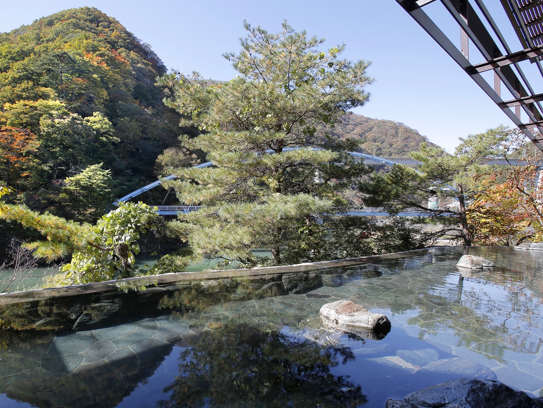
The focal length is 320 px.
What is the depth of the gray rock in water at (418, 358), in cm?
209.8
